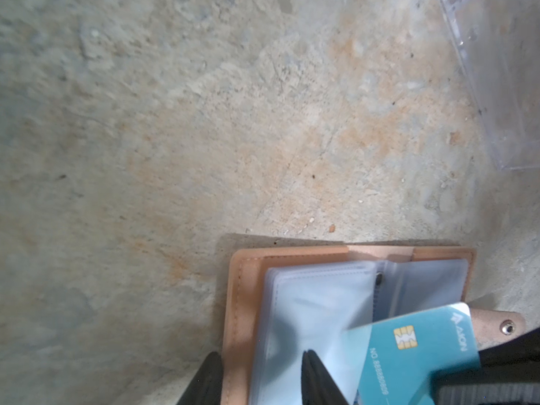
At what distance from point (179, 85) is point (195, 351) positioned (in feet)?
0.297

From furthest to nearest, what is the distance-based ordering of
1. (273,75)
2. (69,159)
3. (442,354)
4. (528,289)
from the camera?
(528,289)
(442,354)
(273,75)
(69,159)

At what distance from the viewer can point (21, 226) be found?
0.067 meters

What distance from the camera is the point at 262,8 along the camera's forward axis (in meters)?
0.088

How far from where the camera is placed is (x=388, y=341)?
0.405 feet

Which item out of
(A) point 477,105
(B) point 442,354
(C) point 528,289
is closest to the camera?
(B) point 442,354

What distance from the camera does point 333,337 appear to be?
0.117 meters

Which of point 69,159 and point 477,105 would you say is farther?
point 477,105

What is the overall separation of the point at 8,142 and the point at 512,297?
1.019ft

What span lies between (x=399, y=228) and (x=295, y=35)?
0.326ft

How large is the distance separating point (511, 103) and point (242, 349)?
201 millimetres

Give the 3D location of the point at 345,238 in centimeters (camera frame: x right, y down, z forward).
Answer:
(3.5, 1.6, 11.7)

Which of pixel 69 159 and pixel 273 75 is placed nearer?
pixel 69 159

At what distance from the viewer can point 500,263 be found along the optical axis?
7.20 inches

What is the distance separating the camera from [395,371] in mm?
125

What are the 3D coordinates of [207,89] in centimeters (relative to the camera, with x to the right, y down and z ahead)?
(-2.1, -3.4, 8.4)

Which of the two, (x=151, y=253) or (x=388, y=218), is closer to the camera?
(x=151, y=253)

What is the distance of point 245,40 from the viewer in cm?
8.7

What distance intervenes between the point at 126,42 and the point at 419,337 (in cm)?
16.3

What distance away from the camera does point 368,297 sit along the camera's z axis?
4.84 inches

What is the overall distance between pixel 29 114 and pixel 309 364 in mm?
108

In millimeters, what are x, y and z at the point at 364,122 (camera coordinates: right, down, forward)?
(41, -33, 113)

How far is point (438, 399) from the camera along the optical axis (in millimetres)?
122
